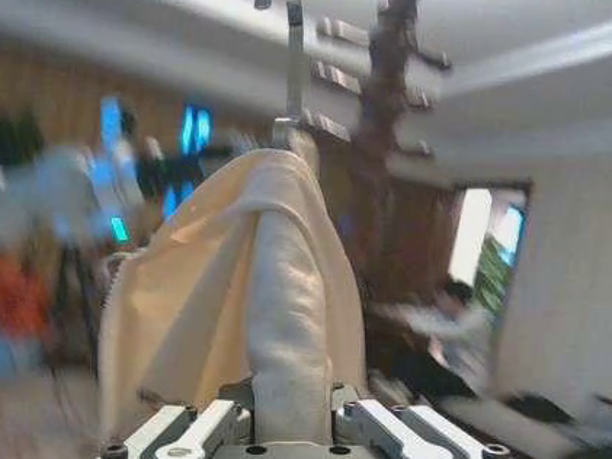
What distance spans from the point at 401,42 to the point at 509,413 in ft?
10.855

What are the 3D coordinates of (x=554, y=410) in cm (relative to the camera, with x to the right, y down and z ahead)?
(171.3, 125.7, 400.5)

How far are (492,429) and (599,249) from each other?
1.514 m

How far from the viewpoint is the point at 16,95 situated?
170.63 inches

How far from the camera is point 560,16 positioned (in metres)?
3.185

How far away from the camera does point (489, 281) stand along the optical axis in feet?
16.333

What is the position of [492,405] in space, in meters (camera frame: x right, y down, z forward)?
(1.251, 1.198, 3.885)

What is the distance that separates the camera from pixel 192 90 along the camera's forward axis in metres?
4.623

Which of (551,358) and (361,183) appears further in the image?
(551,358)

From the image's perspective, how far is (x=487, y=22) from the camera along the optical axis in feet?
11.173

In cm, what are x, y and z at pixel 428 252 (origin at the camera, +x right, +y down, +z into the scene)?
(112.8, 21.7, 543.4)

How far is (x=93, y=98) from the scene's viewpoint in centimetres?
455.6

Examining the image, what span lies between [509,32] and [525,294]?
6.760ft

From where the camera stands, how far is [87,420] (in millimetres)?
2854

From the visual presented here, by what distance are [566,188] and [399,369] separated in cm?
192.8

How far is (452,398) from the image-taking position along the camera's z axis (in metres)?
3.972

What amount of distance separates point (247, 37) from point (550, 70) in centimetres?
189.0

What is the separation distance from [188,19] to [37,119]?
1.593 meters

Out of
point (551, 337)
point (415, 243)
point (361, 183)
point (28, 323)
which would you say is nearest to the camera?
point (361, 183)

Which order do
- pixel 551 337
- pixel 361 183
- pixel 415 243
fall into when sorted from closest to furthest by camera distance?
pixel 361 183
pixel 551 337
pixel 415 243

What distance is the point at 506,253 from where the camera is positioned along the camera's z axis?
16.005ft

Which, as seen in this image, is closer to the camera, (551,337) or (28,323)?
(28,323)
